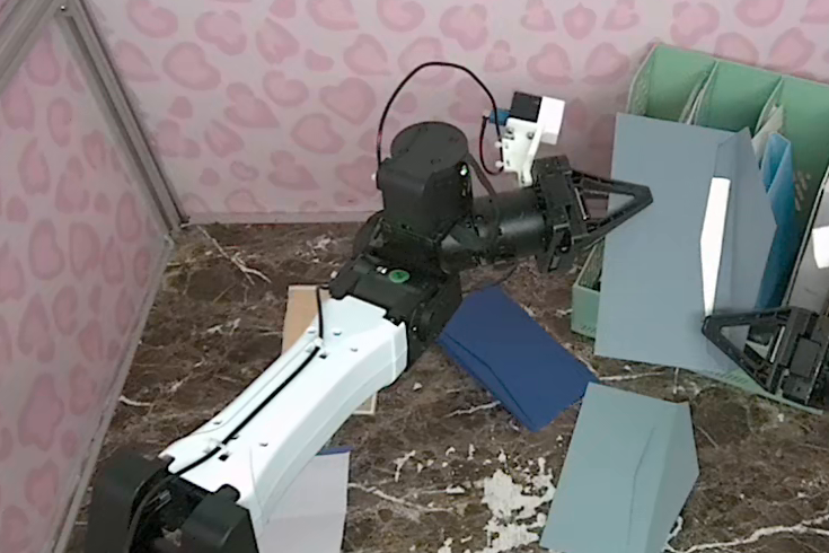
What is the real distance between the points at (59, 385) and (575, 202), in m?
0.70
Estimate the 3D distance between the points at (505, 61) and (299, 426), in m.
0.69
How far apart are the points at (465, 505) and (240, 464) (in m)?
0.49
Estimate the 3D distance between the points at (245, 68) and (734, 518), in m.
0.81
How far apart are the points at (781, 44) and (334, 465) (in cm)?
75.5
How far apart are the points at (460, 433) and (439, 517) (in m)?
0.11
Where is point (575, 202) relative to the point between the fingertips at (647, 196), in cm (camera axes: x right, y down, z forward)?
-6.3, 0.8, -3.3
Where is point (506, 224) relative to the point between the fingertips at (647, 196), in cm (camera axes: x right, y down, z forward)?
-11.9, 2.7, -4.8
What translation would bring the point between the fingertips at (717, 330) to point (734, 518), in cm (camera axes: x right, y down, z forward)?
7.2, 22.2, 24.2
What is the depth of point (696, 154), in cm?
73.6
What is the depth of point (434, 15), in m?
1.03
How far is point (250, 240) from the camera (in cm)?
121.7
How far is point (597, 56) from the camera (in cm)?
108.2
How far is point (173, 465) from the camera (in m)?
0.48
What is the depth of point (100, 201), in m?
1.10
